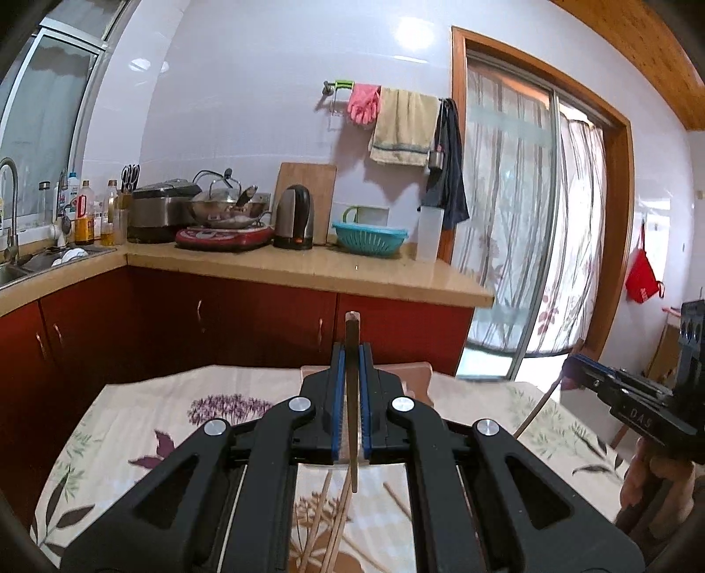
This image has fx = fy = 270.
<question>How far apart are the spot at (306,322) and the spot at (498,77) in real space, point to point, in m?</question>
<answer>1.781</answer>
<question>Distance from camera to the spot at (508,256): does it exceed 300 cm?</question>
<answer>no</answer>
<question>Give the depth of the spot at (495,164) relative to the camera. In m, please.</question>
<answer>1.266</answer>
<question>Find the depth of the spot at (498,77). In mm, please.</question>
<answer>1132</answer>
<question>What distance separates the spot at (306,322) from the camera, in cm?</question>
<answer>70.1</answer>
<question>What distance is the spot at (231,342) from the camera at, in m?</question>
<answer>0.724</answer>
